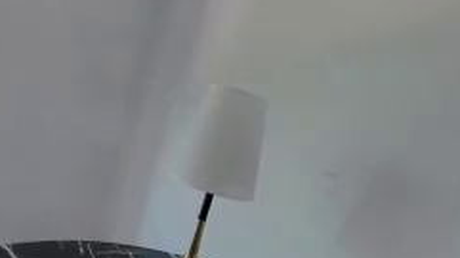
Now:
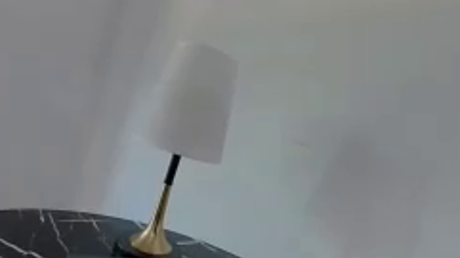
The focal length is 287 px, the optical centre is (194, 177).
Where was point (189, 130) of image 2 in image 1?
[221, 170]
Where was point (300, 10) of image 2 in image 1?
[325, 44]
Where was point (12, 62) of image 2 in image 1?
[50, 97]
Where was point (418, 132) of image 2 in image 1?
[447, 163]
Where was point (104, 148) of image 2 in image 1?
[138, 179]
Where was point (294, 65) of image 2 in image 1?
[322, 99]
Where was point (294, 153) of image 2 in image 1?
[325, 187]
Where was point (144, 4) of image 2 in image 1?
[174, 40]
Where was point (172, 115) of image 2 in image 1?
[205, 157]
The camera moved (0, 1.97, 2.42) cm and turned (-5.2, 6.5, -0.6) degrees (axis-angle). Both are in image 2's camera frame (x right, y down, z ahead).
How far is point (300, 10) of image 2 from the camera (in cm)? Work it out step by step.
Same point in image 1: (325, 44)
Lens distortion: too large to triangulate
Estimated depth ≈ 62.7 cm
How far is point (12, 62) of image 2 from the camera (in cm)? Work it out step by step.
Same point in image 1: (50, 97)
Lens distortion: too large to triangulate
Estimated depth ≈ 118.8 cm
